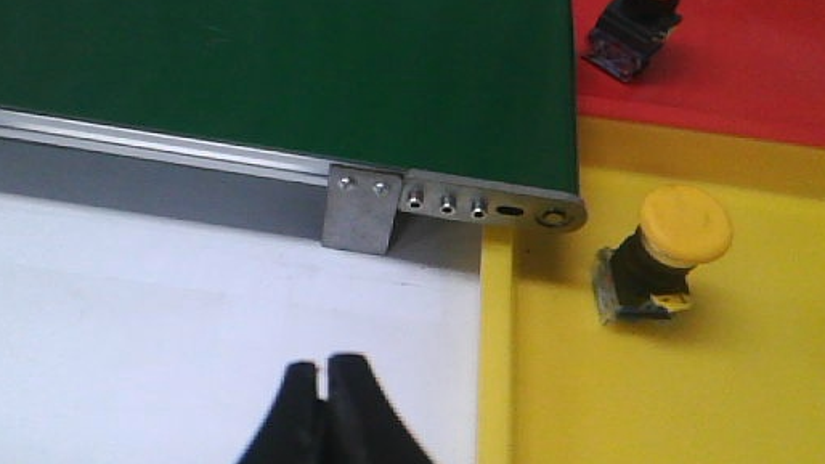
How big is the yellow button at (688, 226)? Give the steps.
Real size ≈ 3.6 cm
Endpoints: (641, 226), (731, 226)
Apparent size = 731 - 641 = 90 px
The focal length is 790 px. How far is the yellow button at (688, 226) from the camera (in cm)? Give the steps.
Distance from the camera = focal length · real size / apparent size = 790 · 3.6 / 90 = 31.6 cm
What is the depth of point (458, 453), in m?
0.349
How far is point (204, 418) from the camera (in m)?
0.351
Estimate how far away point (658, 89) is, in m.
0.470
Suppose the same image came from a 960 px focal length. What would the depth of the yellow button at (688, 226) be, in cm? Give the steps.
Distance from the camera = focal length · real size / apparent size = 960 · 3.6 / 90 = 38.4 cm
